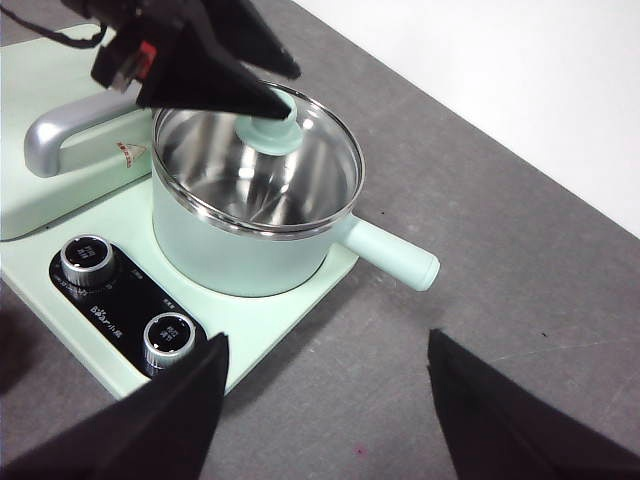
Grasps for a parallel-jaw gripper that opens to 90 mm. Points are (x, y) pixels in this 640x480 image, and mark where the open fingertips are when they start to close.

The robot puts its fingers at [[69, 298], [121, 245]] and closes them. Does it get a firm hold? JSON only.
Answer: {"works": false, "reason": "blocked"}

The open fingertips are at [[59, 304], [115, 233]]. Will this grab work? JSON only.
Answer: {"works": false, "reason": "blocked"}

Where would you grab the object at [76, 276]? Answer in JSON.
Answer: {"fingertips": [[88, 304], [91, 231]]}

